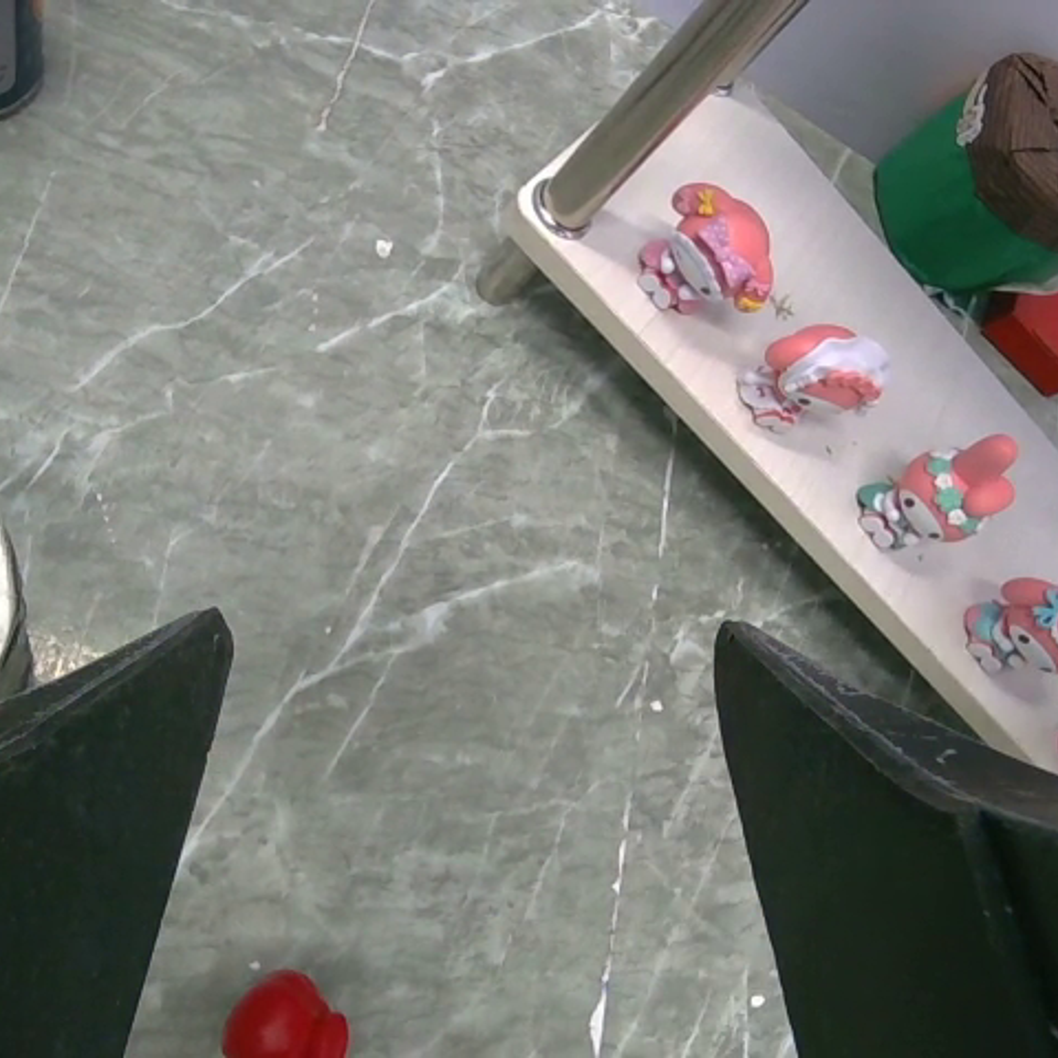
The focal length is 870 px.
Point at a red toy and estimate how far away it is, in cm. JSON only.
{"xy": [281, 1019], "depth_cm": 26.5}
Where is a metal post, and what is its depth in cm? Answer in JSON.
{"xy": [721, 38], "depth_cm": 29.0}
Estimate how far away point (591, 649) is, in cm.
41.0
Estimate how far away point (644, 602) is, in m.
0.432
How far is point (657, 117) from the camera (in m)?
0.323
